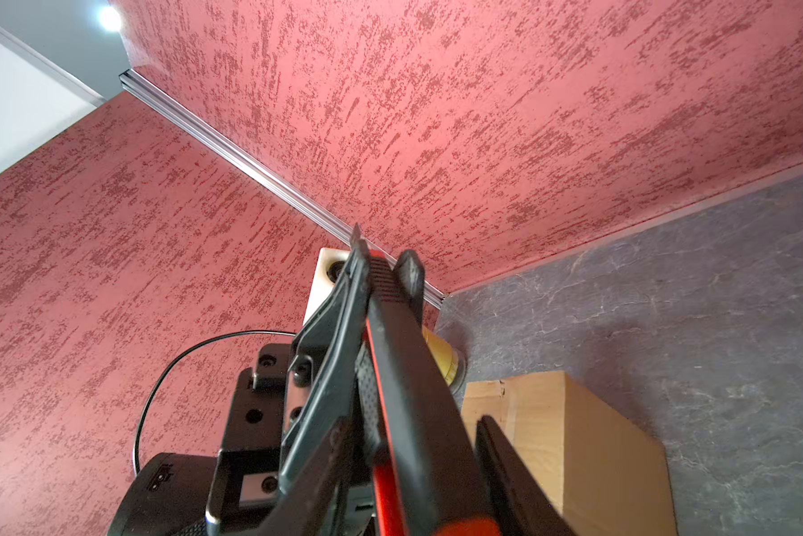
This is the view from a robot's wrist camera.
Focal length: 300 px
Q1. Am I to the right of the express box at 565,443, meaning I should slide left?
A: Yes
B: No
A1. B

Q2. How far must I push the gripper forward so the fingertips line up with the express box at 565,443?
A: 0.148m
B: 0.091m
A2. B

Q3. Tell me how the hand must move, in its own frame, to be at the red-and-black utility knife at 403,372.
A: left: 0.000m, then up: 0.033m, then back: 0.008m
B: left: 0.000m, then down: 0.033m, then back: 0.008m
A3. A

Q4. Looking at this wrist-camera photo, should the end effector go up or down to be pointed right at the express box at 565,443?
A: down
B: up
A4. A

